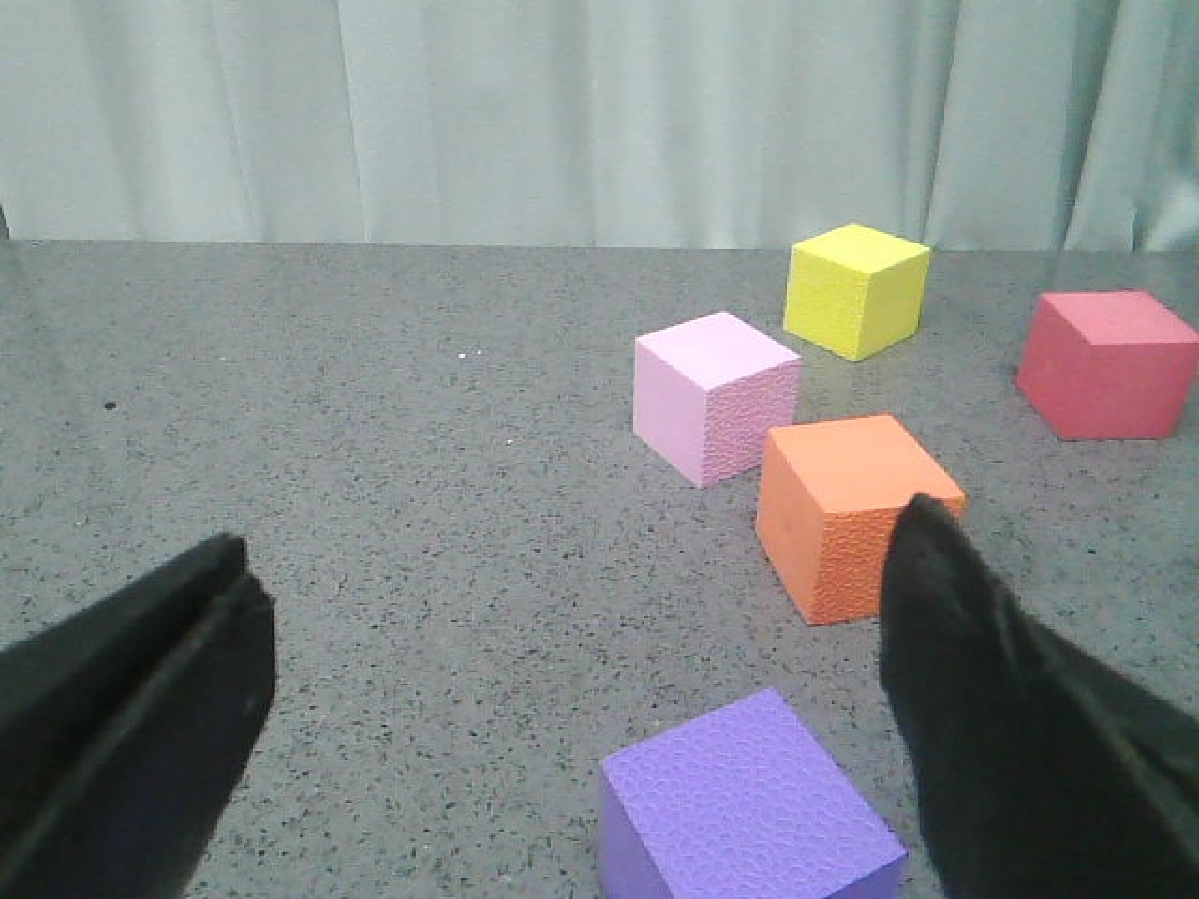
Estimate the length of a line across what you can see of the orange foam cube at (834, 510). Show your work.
Physical span ≈ 8.1 cm
Edges: (776, 569), (910, 435)
Span in pixels = sqrt((910 - 776)^2 + (569 - 435)^2) = 190 px
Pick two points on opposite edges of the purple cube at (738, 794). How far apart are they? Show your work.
Physical span ≈ 6.9 cm
Edges: (604, 794), (858, 794)
Span in pixels = 858 - 604 = 254 px
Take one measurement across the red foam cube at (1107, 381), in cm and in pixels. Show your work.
Physical span ≈ 8.2 cm
Edges: (1107, 293), (1107, 439)
Span in pixels = 439 - 293 = 146 px
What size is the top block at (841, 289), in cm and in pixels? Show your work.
Physical span ≈ 8.4 cm
Edges: (789, 280), (920, 304)
Span in pixels = sqrt((920 - 789)^2 + (304 - 280)^2) = 133 px
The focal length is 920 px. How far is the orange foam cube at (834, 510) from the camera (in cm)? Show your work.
Distance from the camera = focal length * physical span / span in pixels = 920 * 8.1 / 190 = 39.2 cm
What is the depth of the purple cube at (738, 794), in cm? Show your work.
Distance from the camera = focal length * physical span / span in pixels = 920 * 6.9 / 254 = 25.0 cm
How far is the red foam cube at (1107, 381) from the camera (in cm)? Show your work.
Distance from the camera = focal length * physical span / span in pixels = 920 * 8.2 / 146 = 51.7 cm
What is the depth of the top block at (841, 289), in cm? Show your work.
Distance from the camera = focal length * physical span / span in pixels = 920 * 8.4 / 133 = 58.1 cm
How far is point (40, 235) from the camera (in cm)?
75.2
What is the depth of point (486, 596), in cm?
40.0
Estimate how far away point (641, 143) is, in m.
0.70
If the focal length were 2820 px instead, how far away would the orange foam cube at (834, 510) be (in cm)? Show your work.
Distance from the camera = focal length * physical span / span in pixels = 2820 * 8.1 / 190 = 120.2 cm
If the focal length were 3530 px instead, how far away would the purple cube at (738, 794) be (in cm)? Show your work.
Distance from the camera = focal length * physical span / span in pixels = 3530 * 6.9 / 254 = 95.9 cm
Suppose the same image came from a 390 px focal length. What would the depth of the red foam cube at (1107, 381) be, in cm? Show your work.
Distance from the camera = focal length * physical span / span in pixels = 390 * 8.2 / 146 = 21.9 cm
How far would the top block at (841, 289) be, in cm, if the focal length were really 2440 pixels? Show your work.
Distance from the camera = focal length * physical span / span in pixels = 2440 * 8.4 / 133 = 154.1 cm
